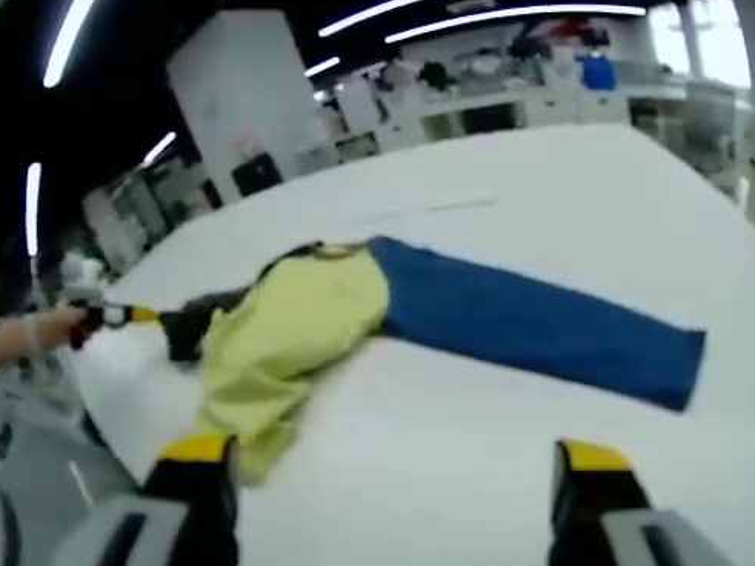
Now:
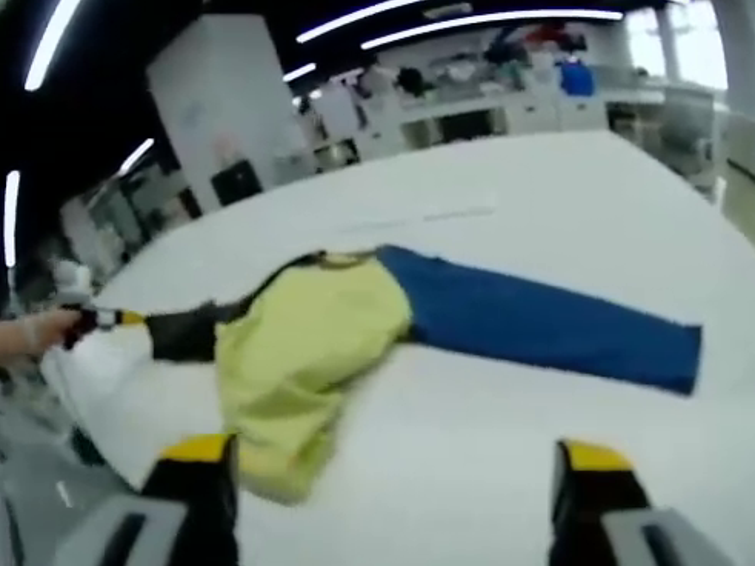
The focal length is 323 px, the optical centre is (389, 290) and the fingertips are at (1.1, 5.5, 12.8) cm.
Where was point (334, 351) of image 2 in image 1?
[307, 340]
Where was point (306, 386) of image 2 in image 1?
[273, 373]
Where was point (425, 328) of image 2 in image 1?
[401, 321]
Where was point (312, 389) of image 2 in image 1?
[278, 377]
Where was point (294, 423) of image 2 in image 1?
[254, 408]
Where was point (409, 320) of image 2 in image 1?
[385, 313]
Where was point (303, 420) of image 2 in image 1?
[264, 406]
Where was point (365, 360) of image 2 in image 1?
[337, 351]
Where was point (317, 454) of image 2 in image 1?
[277, 440]
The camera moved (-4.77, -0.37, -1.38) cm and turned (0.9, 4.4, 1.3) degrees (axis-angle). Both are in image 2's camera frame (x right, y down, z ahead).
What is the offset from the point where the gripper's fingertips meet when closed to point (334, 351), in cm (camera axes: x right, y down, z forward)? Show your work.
In image 1: (307, 340)
Lens distortion: small
Without the rotation = (307, 340) rotated by (-0.9, -4.4, -1.3) degrees = (281, 349)
Disparity in x = 281 - 334 = -53 px
Pixels from centre = 281 - 389 = -108 px
Depth = (focal length * move right - pixels from centre * move ahead) / disparity = (323 * (-4.77) - (-108) * (-1.38)) / (-53) = (-1540.71 - 149.04) / (-53) = -1689.75 / (-53) = 31.9 cm
Right of the camera ~ -5.6 cm
Down from the camera ~ 6.2 cm
Offset = (right, down, depth) - fingertips = (-5.6, 6.2, 31.9) - (1.1, 5.5, 12.8) = (-6.7, 0.7, 19.1) cm
Would the fingertips close on that exact spot? no
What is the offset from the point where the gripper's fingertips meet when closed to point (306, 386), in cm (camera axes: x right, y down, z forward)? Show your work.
In image 1: (273, 373)
Lens distortion: small
Without the rotation = (273, 373) rotated by (-0.9, -4.4, -1.3) degrees = (246, 384)
Disparity in x = 246 - 306 = -60 px
Pixels from centre = 246 - 389 = -143 px
Depth = (focal length * move right - pixels from centre * move ahead) / disparity = (323 * (-4.77) - (-143) * (-1.38)) / (-60) = (-1540.71 - 197.34) / (-60) = -1738.05 / (-60) = 29.0 cm
Right of the camera ~ -7.9 cm
Down from the camera ~ 9.2 cm
Offset = (right, down, depth) - fingertips = (-7.9, 9.2, 29.0) - (1.1, 5.5, 12.8) = (-9.0, 3.7, 16.2) cm
Would the fingertips close on that exact spot? no
